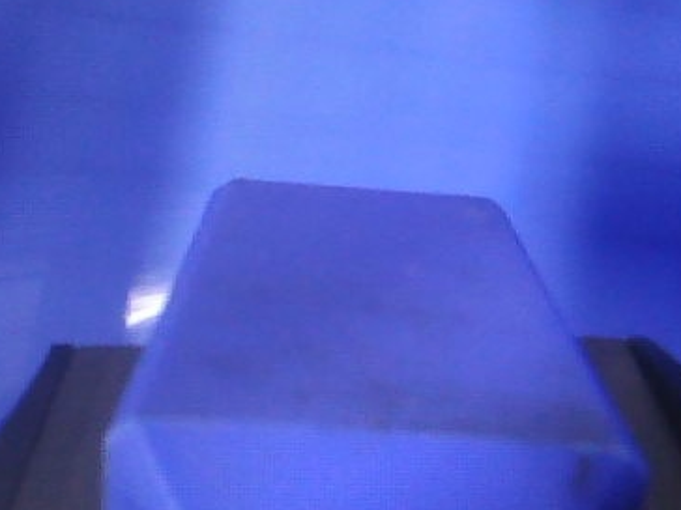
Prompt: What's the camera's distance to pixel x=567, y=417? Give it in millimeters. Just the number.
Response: 75

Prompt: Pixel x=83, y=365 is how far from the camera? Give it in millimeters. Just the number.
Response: 104

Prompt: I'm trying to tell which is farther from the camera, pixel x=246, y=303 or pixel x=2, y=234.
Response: pixel x=2, y=234

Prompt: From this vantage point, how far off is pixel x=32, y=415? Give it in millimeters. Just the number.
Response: 95

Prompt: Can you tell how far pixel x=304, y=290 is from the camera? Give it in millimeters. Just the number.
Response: 92

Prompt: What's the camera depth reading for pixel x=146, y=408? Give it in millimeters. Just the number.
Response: 72

